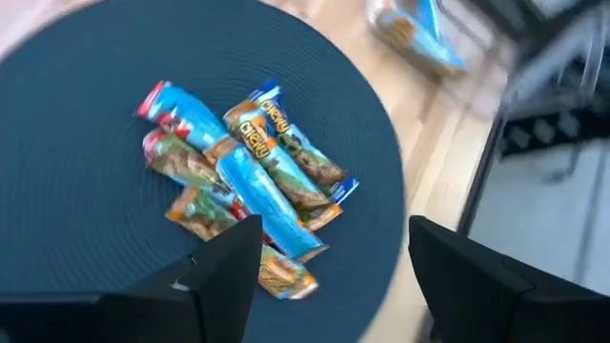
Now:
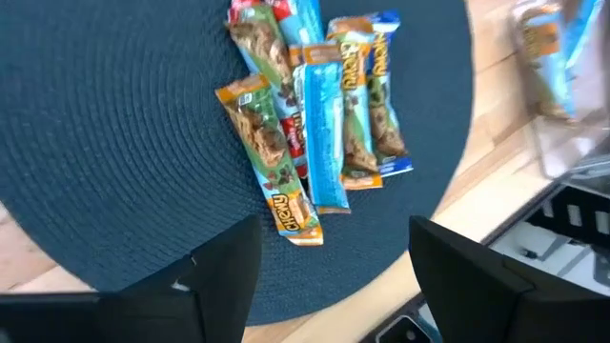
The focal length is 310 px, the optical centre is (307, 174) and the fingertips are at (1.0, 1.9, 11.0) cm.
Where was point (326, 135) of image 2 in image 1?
[265, 201]
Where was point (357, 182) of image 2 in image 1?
[321, 219]
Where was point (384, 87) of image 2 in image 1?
[294, 136]
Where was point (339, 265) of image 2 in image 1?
[347, 295]
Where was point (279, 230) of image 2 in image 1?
[275, 295]
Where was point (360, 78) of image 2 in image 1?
[269, 143]
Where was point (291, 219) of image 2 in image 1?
[280, 281]
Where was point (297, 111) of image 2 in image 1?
[235, 196]
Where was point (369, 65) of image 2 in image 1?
[272, 128]
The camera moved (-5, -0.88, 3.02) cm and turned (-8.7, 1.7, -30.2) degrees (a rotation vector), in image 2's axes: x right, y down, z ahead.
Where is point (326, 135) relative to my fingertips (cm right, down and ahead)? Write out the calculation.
Same point in image 1: (265, 201)
Lens distortion: small
With the camera's turn undone = (265, 201) rotated by (8.7, -1.7, 30.2) degrees = (260, 129)
Disparity in x = 260 - 326 = -66 px
Pixels from centre = 260 - 307 = -47 px
Depth = (focal length · move right - pixels from centre · move ahead) / disparity = (310 · (-5) - (-47) · 3.02) / (-66) = (-1550 - (-141.94)) / (-66) = -1408.06 / (-66) = 21.3 cm
Right of the camera = (x - centre x) · depth / focal length = (326 - 307) · 21.3 / 310 = 1.3 cm
Down from the camera = (y - centre y) · depth / focal length = (135 - 174) · 21.3 / 310 = -2.7 cm
From the fingertips = (right, down, depth) - fingertips = (1.3, -2.7, 21.3) - (1.0, 1.9, 11.0) = (0.3, -4.6, 10.3) cm
Between the fingers? no
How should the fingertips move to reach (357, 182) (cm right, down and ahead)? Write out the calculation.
Same point in image 1: (321, 219)
Lens distortion: small
With the camera's turn undone = (321, 219) rotated by (8.7, -1.7, 30.2) degrees = (300, 172)
Disparity in x = 300 - 357 = -57 px
Pixels from centre = 300 - 307 = -7 px
Depth = (focal length · move right - pixels from centre · move ahead) / disparity = (310 · (-5) - (-7) · 3.02) / (-57) = (-1550 - (-21.14)) / (-57) = -1528.86 / (-57) = 26.8 cm
Right of the camera = (x - centre x) · depth / focal length = (357 - 307) · 26.8 / 310 = 4.3 cm
Down from the camera = (y - centre y) · depth / focal length = (182 - 174) · 26.8 / 310 = 0.7 cm
From the fingertips = (right, down, depth) - fingertips = (4.3, 0.7, 26.8) - (1.0, 1.9, 11.0) = (3.3, -1.2, 15.8) cm
Between the fingers? no
